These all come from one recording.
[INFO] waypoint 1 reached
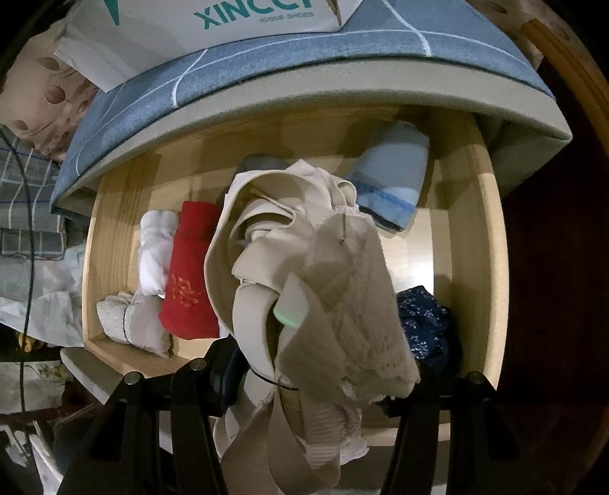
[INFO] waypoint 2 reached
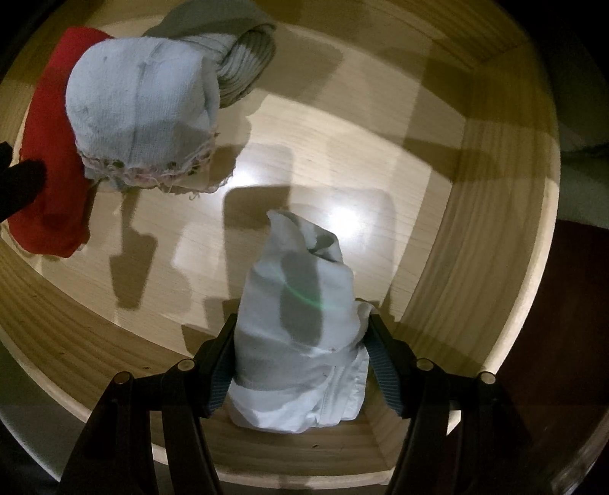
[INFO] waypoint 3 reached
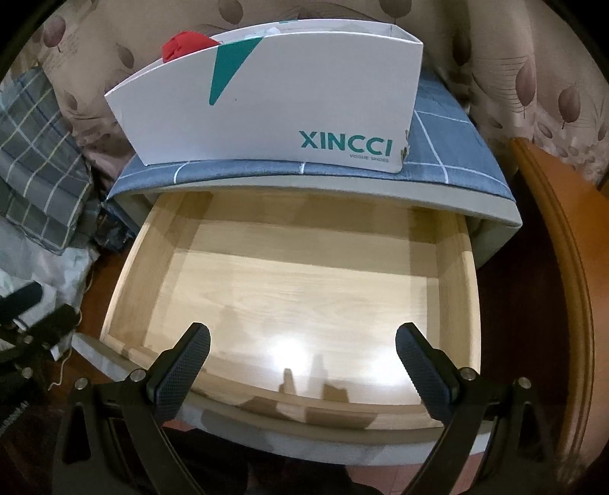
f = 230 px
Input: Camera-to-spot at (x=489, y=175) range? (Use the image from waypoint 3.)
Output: Somewhere near 17 cm.
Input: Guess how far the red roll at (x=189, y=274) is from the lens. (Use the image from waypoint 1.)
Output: That's 17 cm.
